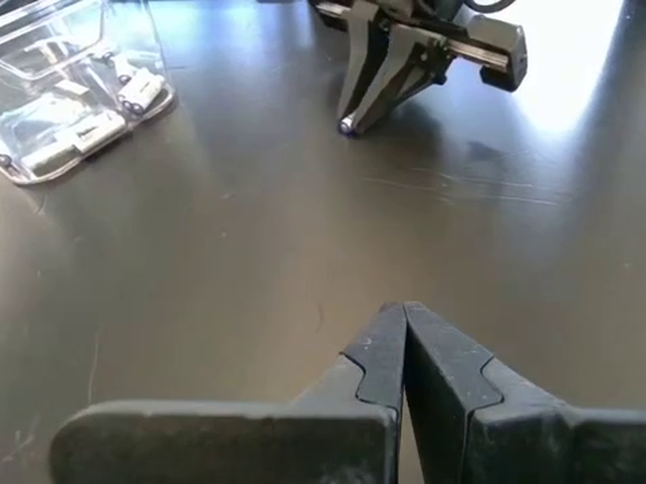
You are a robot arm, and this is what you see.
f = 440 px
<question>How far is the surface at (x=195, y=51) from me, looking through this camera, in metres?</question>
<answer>0.447</answer>
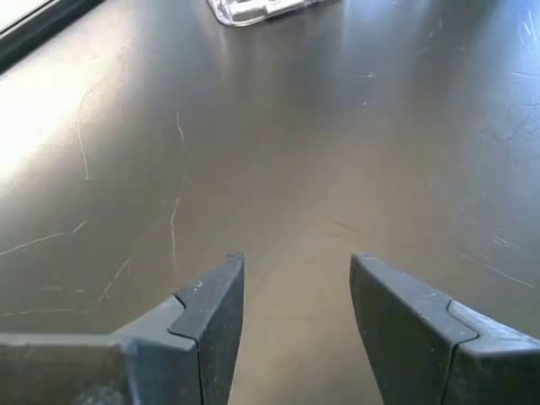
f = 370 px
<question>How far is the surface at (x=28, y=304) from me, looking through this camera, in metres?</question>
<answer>0.233</answer>
